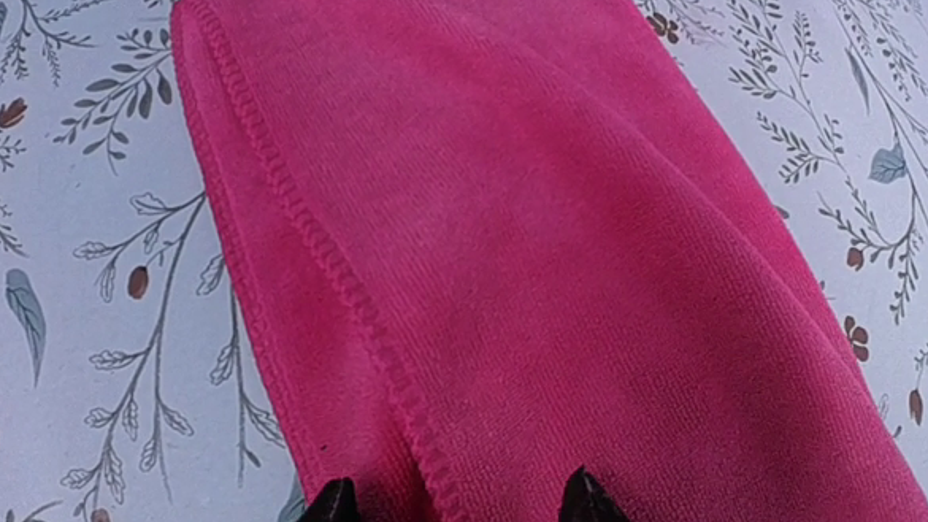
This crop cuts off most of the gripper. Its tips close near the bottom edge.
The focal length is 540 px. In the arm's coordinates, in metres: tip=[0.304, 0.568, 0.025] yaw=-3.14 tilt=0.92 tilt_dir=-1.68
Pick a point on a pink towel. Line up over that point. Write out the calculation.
Pink towel: at (516, 270)
Spot straight below the gripper: (456, 498)
Error right in the image ≈ 0.014 m
Error up in the image ≈ 0.049 m
Image right, in the arm's axes = (cos(yaw), sin(yaw)) = (cos(-3.14), sin(-3.14)) = (-1.000, -0.002)
Image up, in the arm's axes = (-sin(yaw), cos(yaw)) = (0.002, -1.000)
Move = error right × image right + error up × image up = 0.014 × (-1.000, -0.002) + 0.049 × (0.002, -1.000) = (-0.014, -0.049) m
Target = tip + move = (0.304, 0.568) + (-0.014, -0.049) = (0.290, 0.519) m
Length of the move = √((-0.014)² + (-0.049)²) = 0.051 m
Lined up to begin with (within 0.02 m)? 0.051 ≥ 0.02, so no
